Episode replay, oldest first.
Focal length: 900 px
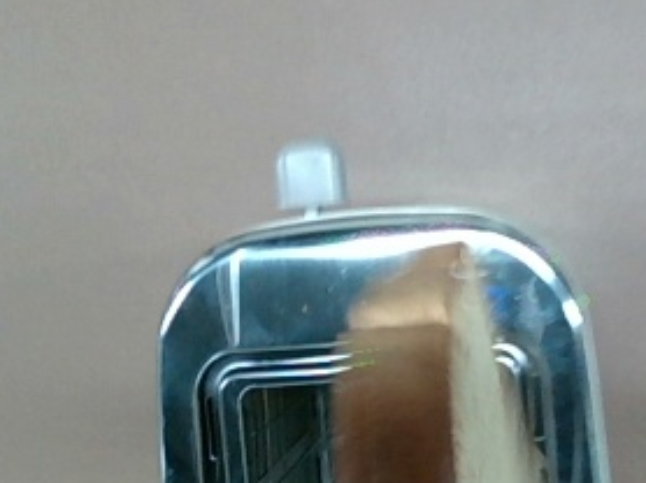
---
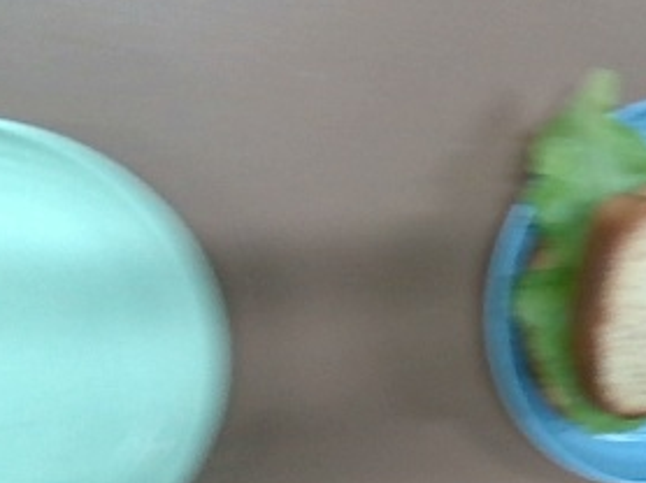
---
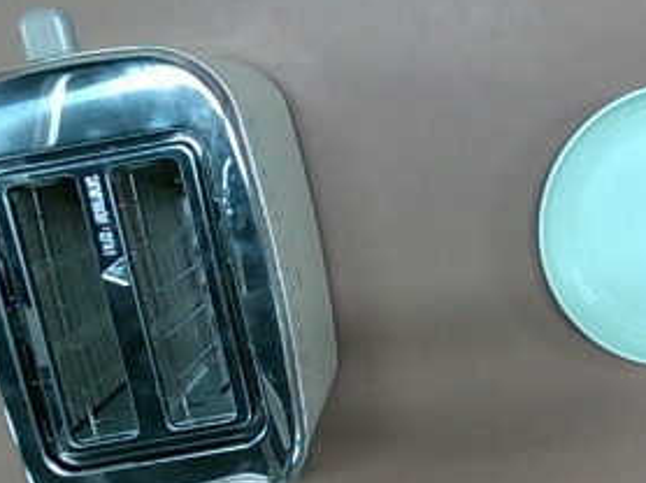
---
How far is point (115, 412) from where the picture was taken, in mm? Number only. 485
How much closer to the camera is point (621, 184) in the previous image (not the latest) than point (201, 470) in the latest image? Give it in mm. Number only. 84
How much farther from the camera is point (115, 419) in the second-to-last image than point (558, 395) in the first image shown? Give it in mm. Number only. 108
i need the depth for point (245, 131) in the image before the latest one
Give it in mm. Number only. 398
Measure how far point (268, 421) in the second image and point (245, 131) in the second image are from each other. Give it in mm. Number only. 133
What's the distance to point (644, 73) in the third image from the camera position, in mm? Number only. 597
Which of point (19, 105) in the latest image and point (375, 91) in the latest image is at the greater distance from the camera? point (375, 91) in the latest image
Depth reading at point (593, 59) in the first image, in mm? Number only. 461
